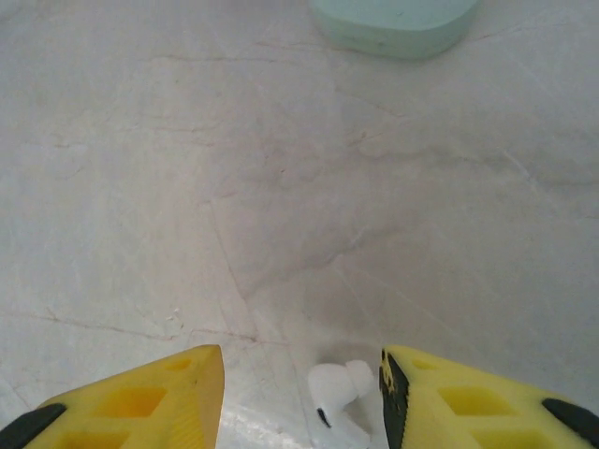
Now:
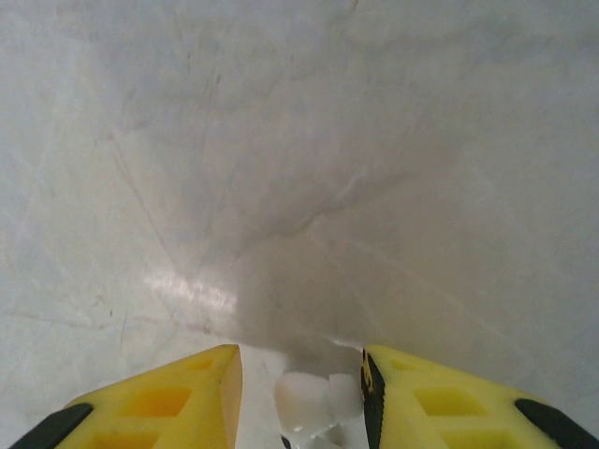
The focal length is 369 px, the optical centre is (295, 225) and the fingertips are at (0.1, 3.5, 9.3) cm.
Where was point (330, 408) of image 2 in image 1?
[349, 387]
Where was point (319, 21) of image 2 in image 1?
[344, 143]
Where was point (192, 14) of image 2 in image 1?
[271, 136]
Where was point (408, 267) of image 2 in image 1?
[396, 289]
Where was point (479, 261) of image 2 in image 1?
[442, 284]
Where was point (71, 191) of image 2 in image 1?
[173, 235]
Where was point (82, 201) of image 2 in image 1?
[180, 242]
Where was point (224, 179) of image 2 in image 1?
[279, 229]
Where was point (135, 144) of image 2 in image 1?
[224, 206]
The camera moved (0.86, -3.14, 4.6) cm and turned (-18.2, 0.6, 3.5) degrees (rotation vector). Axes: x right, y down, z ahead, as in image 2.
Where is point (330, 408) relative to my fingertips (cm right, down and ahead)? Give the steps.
Same point in image 1: (349, 387)
Lens distortion: small
Corrected for the turn = (349, 387) rotated by (18.2, -0.6, -3.5) degrees = (347, 257)
Disparity in y = 257 - 408 = -151 px
Pixels from centre = 257 - 225 = 32 px
Depth = (focal length * move down - pixels from centre * move ahead) / disparity = (369 * (-3.14) - 32 * 4.6) / (-151) = (-1158.66 - 147.2) / (-151) = -1305.86 / (-151) = 8.6 cm
Right of the camera = (x - centre x) * depth / focal length = (330 - 295) * 8.6 / 369 = 0.8 cm
Down from the camera = (y - centre y) * depth / focal length = (408 - 225) * 8.6 / 369 = 4.3 cm
From the fingertips = (right, down, depth) - fingertips = (0.8, 4.3, 8.6) - (0.1, 3.5, 9.3) = (0.7, 0.8, -0.7) cm
Between the fingers? yes
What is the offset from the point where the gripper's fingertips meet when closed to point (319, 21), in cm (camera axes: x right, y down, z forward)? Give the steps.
Same point in image 1: (344, 143)
Lens distortion: small
Corrected for the turn = (344, 143) rotated by (18.2, -0.6, -3.5) degrees = (337, 3)
Disparity in x = 337 - 319 = 18 px
Pixels from centre = 337 - 295 = 42 px
Depth = (focal length * move right - pixels from centre * move ahead) / disparity = (369 * 0.86 - 42 * 4.6) / 18 = (317.34 - 193.2) / 18 = 124.14 / 18 = 6.9 cm
Right of the camera = (x - centre x) * depth / focal length = (319 - 295) * 6.9 / 369 = 0.4 cm
Down from the camera = (y - centre y) * depth / focal length = (21 - 225) * 6.9 / 369 = -3.8 cm
From the fingertips = (right, down, depth) - fingertips = (0.4, -3.8, 6.9) - (0.1, 3.5, 9.3) = (0.3, -7.3, -2.4) cm
Between the fingers? no
